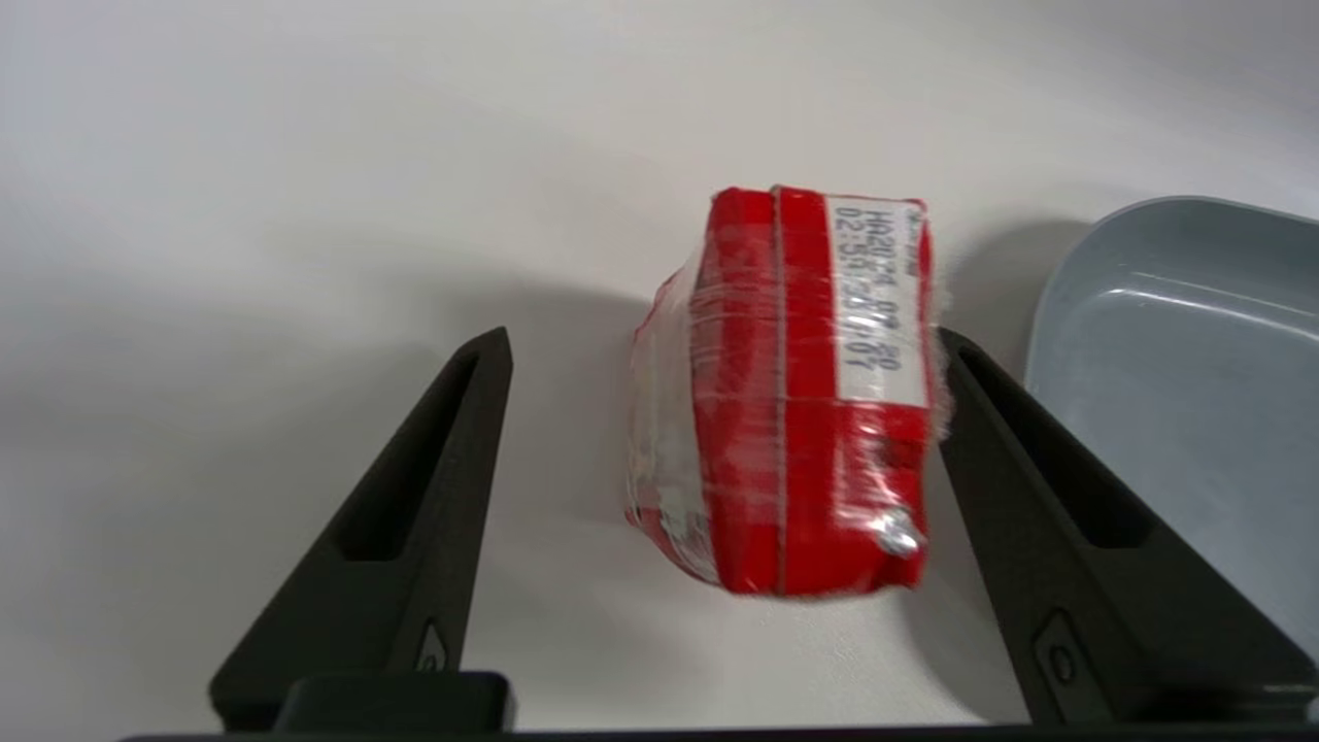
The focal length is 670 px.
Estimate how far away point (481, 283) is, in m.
0.166
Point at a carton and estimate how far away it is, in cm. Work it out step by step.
Location: (783, 392)
Edge pixels: (778, 596), (800, 189)
Size in the image = sqrt((800 - 778)**2 + (596 - 189)**2) = 408 px
Real size ~ 5.5 cm
Depth = focal length * real size / size in the image = 670 * 5.5 / 408 = 9.0 cm
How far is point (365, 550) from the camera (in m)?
0.079
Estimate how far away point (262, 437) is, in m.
0.157
